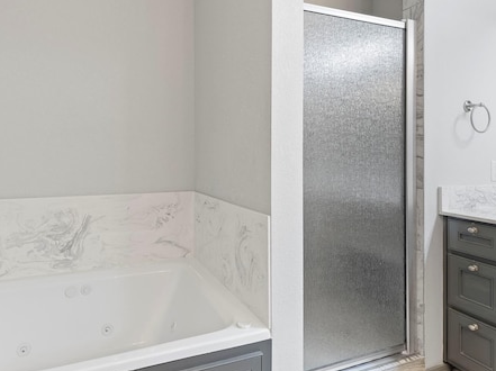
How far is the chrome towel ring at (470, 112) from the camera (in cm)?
207.6
